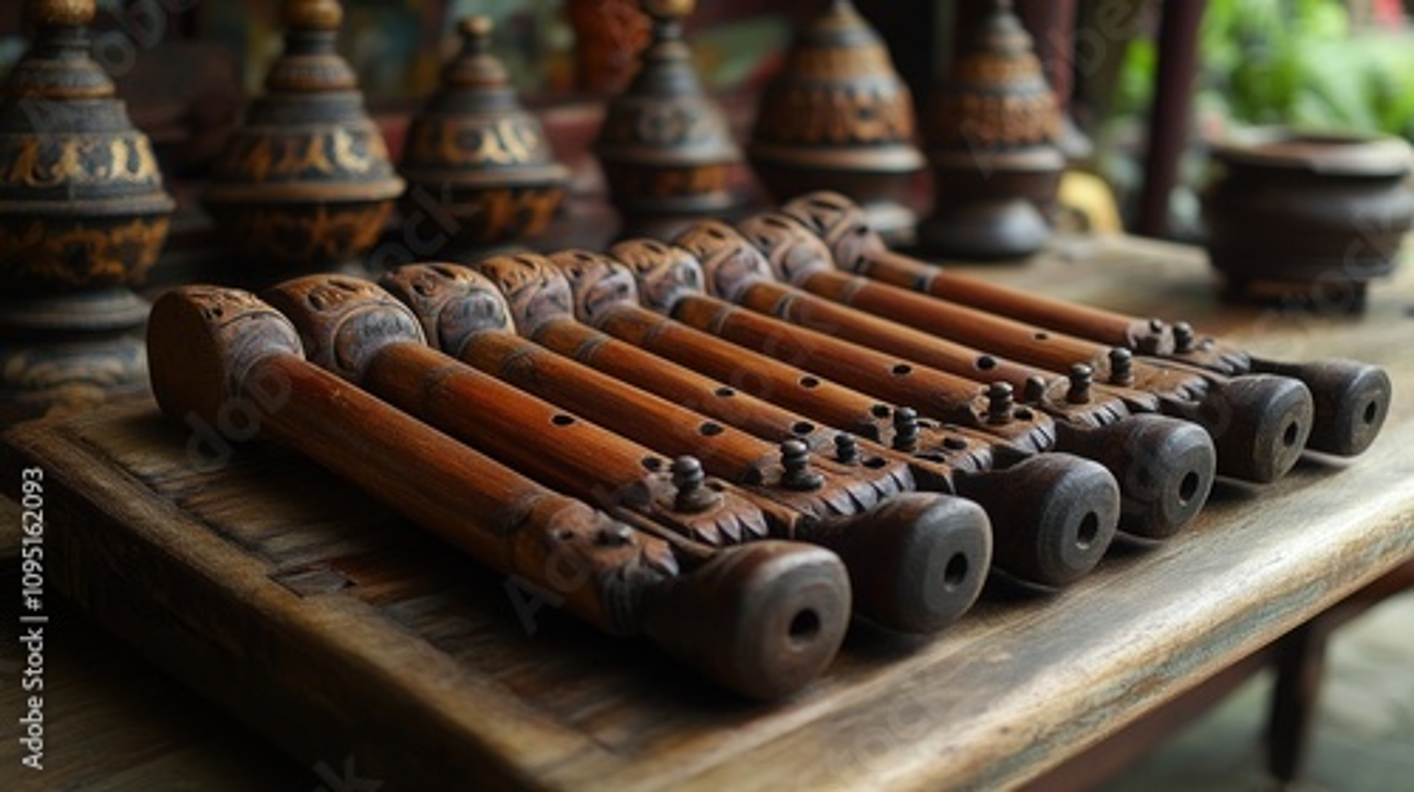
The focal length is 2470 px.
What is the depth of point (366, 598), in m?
1.05
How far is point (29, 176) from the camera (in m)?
1.27
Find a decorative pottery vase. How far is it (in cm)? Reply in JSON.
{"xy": [479, 156], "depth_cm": 150.2}
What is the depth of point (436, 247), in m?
1.54
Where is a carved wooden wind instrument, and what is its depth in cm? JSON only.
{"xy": [499, 507], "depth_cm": 103.4}
